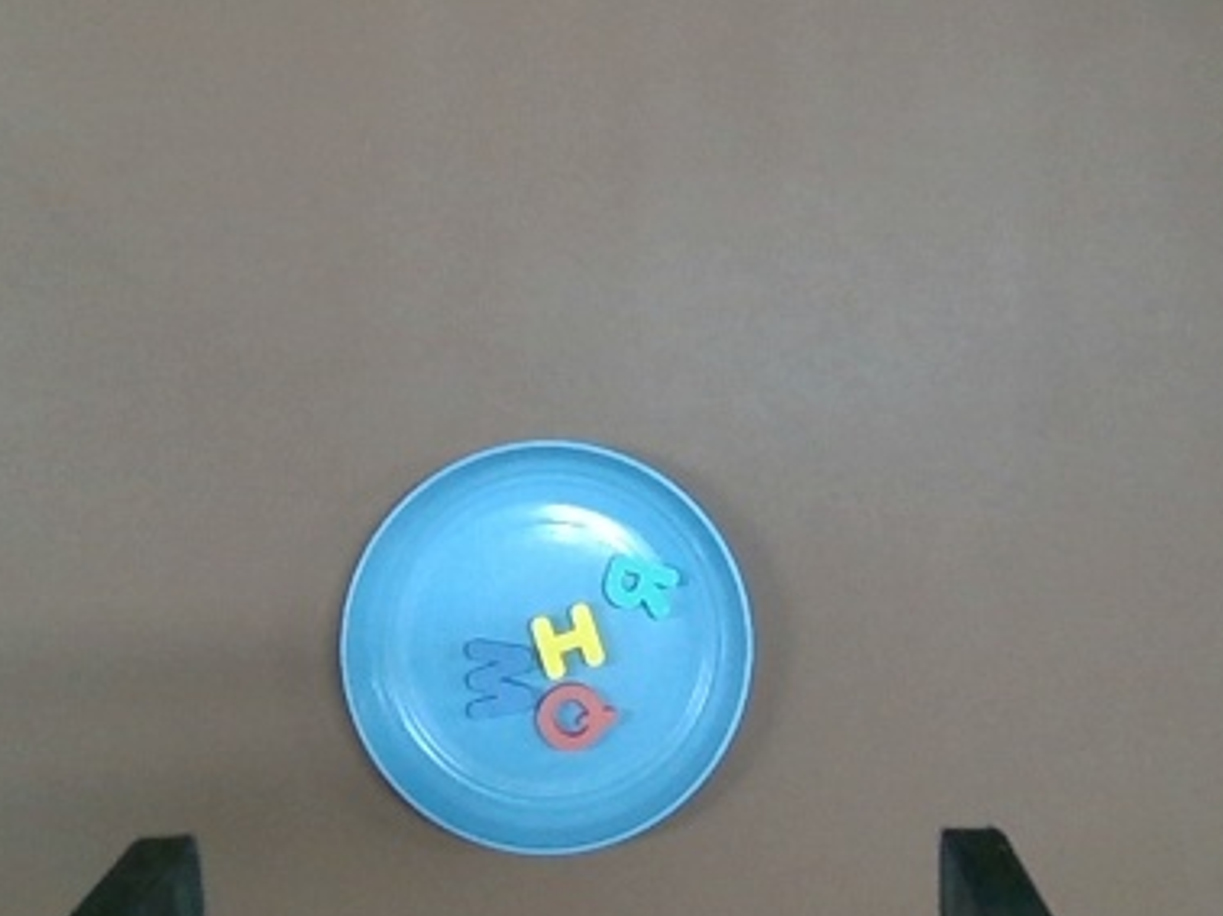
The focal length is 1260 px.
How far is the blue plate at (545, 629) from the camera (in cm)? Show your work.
Actual size: about 19.8 cm
Opposite edges: (341, 648), (752, 648)
Size in the image = 752 - 341 = 411 px
Distance from the camera = focal length * actual size / size in the image = 1260 * 19.8 / 411 = 60.7 cm
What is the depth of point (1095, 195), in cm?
64.8
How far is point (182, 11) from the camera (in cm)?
63.6
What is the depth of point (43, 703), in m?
0.615
